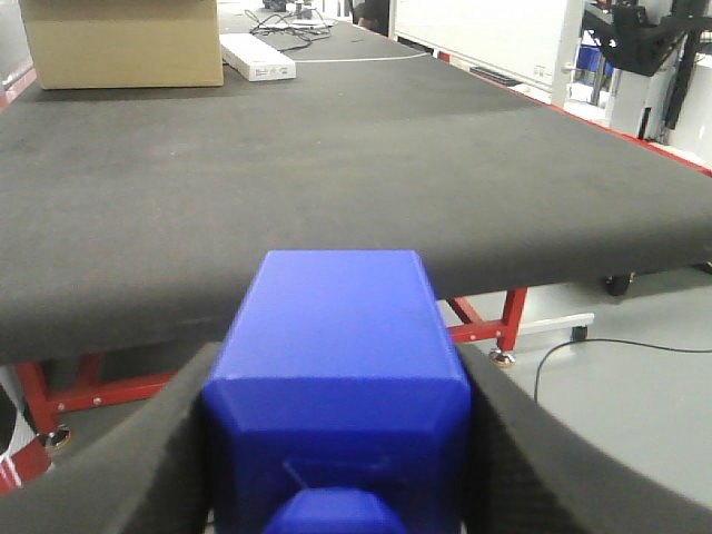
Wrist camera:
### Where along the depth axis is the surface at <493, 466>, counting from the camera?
8.4 cm

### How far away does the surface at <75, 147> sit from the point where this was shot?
100.6 cm

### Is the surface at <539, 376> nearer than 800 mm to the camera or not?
no

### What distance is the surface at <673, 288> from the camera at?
202.1 cm

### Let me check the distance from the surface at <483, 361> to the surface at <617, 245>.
74.4 cm

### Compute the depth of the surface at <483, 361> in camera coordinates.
11.0 cm

